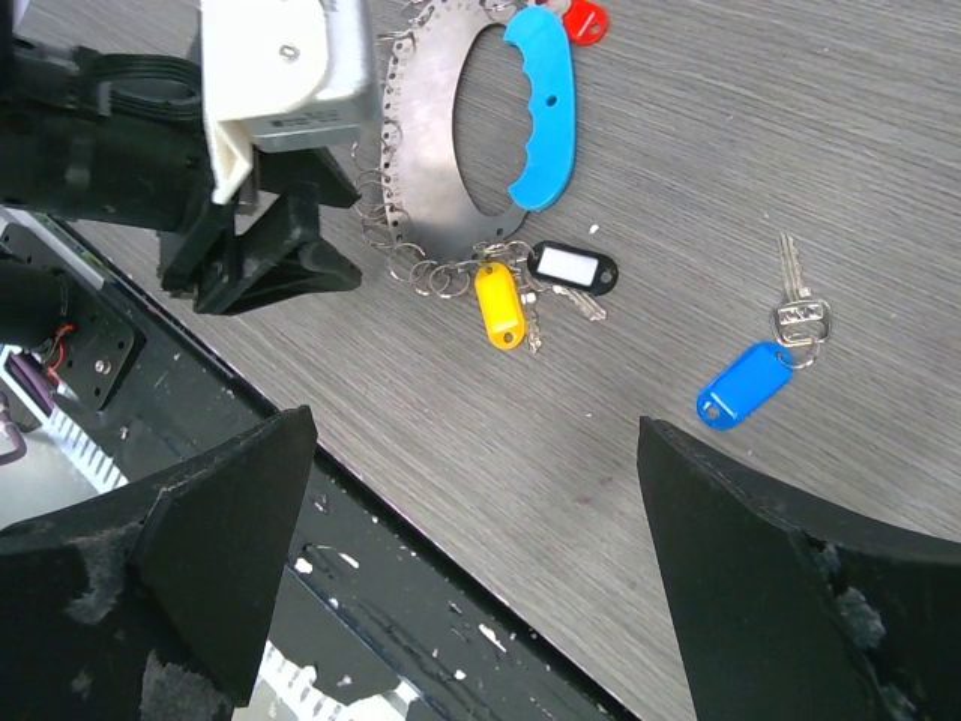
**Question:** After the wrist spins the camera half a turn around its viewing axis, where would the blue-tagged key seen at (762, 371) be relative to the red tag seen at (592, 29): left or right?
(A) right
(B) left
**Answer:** B

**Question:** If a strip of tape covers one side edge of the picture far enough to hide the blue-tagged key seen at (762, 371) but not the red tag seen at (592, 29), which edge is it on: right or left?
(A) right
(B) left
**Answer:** A

